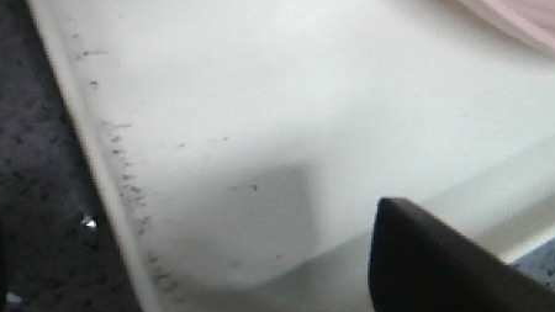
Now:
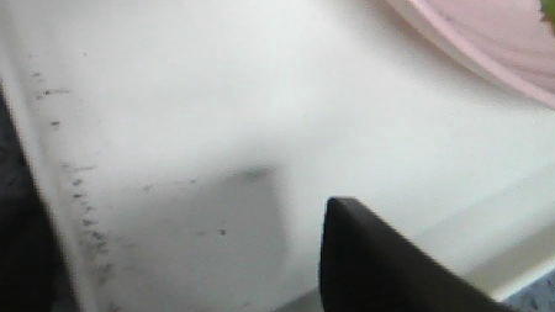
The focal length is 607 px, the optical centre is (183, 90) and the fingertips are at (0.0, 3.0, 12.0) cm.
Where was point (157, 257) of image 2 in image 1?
[193, 212]
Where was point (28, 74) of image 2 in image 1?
[68, 36]
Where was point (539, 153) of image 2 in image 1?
out of view
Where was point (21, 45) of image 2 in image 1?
[61, 7]
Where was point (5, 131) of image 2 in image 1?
[47, 91]
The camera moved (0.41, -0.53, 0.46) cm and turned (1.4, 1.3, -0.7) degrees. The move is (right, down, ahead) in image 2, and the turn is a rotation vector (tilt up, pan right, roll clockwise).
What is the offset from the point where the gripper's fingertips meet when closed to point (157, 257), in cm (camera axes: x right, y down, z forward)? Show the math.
Same point in image 1: (193, 212)
Lens distortion: small
Corrected for the turn = (193, 212) rotated by (-1.4, -1.3, 0.7) degrees = (178, 228)
Shift in y = 228 − 257 = -29 px
Pixels from centre = 228 − 90 = 138 px
Depth = (focal length × move down − pixels from centre × move ahead) / shift = (607 × (-0.53) − 138 × 0.46) / (-29) = (-321.71 − 63.48) / (-29) = -385.19 / (-29) = 13.3 cm
Right of the camera = (x − centre x) × depth / focal length = (157 − 183) × 13.3 / 607 = -0.6 cm
Down from the camera = (y − centre y) × depth / focal length = (257 − 90) × 13.3 / 607 = 3.7 cm
Offset = (right, down, depth) − fingertips = (-0.6, 3.7, 13.3) − (0.0, 3.0, 12.0) = (-0.6, 0.7, 1.3) cm
Between the fingers? maybe
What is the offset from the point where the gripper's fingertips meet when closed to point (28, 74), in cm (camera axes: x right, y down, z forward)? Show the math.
Same point in image 1: (68, 36)
Lens distortion: small
Corrected for the turn = (68, 36) rotated by (-1.4, -1.3, 0.7) degrees = (54, 49)
Shift in x = 54 − 28 = 26 px
Pixels from centre = 54 − 183 = -129 px
Depth = (focal length × move right − pixels from centre × move ahead) / shift = (607 × 0.41 − (-129) × 0.46) / 26 = (248.87 − (-59.34)) / 26 = 308.21 / 26 = 11.9 cm
Right of the camera = (x − centre x) × depth / focal length = (28 − 183) × 11.9 / 607 = -3.0 cm
Down from the camera = (y − centre y) × depth / focal length = (74 − 90) × 11.9 / 607 = -0.3 cm
Offset = (right, down, depth) − fingertips = (-3.0, -0.3, 11.9) − (0.0, 3.0, 12.0) = (-3.0, -3.3, -0.1) cm
Between the fingers? no
